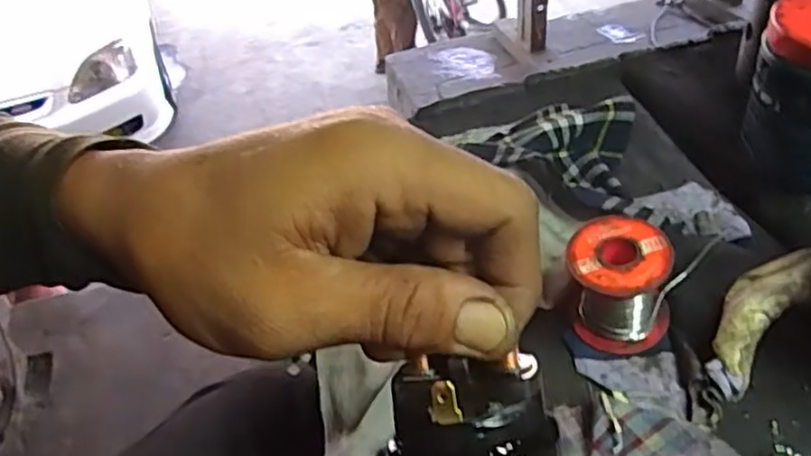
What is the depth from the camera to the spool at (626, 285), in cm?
36.6
